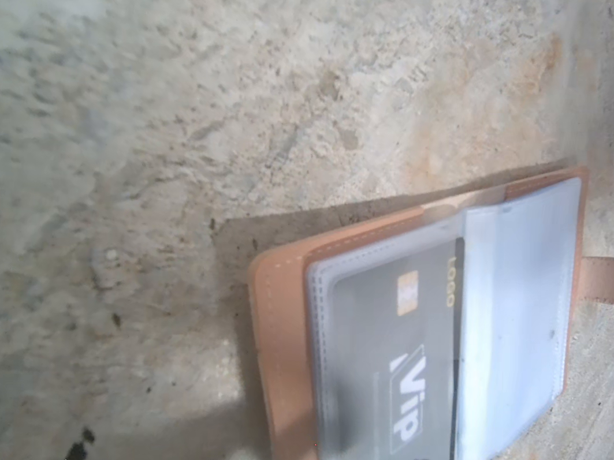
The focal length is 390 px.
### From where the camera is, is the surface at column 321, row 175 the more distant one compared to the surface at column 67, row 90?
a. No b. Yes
b.

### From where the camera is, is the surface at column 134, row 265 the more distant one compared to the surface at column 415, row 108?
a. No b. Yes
a.

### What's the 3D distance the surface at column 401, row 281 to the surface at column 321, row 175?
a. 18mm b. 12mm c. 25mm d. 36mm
d.

